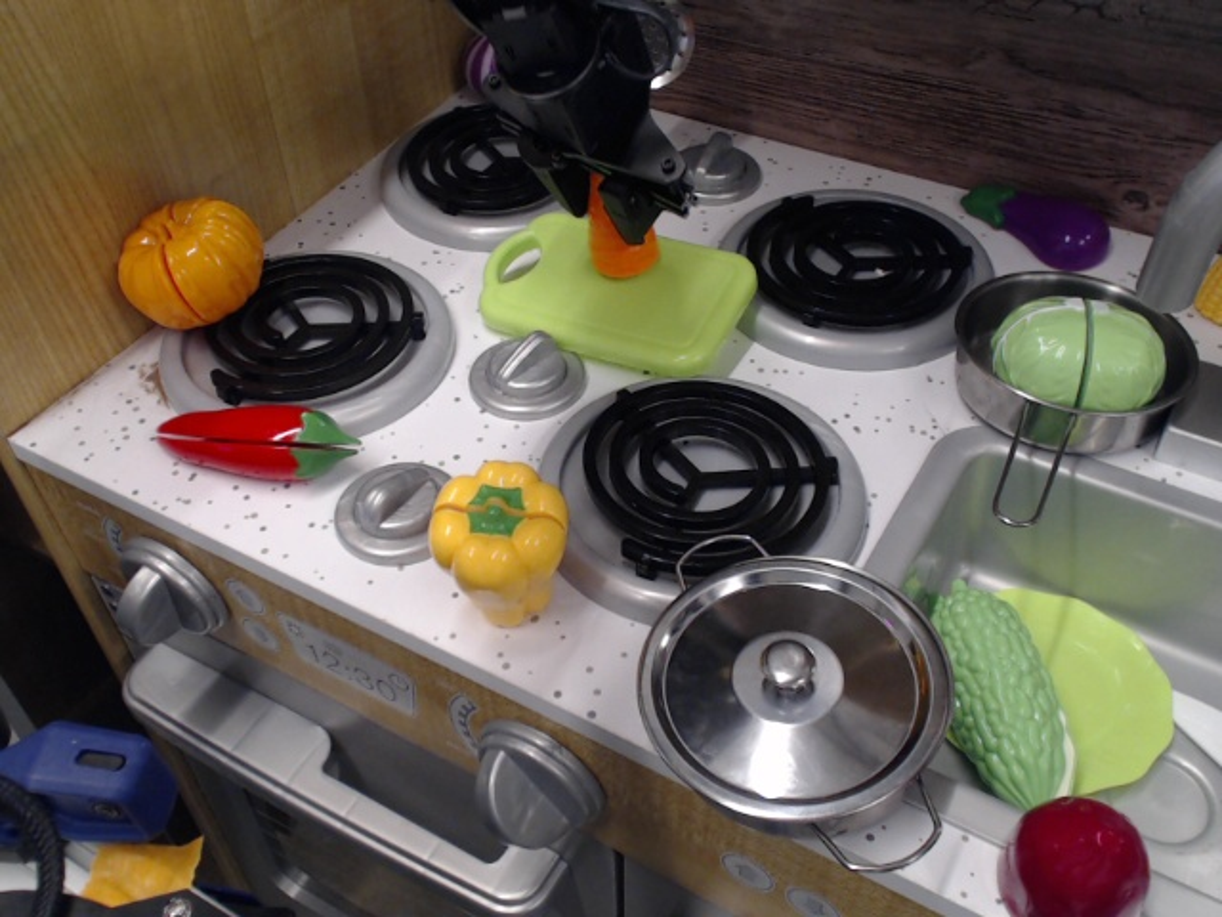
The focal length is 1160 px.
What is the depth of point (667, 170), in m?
0.45
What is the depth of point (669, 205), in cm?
47.0
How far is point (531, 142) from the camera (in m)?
0.49
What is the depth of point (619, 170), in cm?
47.2
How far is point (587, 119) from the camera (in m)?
0.45
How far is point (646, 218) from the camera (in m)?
0.51
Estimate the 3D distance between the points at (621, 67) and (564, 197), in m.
0.08
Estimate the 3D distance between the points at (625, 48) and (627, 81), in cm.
1.5
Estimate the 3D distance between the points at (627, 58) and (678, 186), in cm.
5.3
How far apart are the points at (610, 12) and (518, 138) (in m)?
0.08
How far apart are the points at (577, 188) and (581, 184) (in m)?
0.003
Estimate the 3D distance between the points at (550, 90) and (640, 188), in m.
0.07
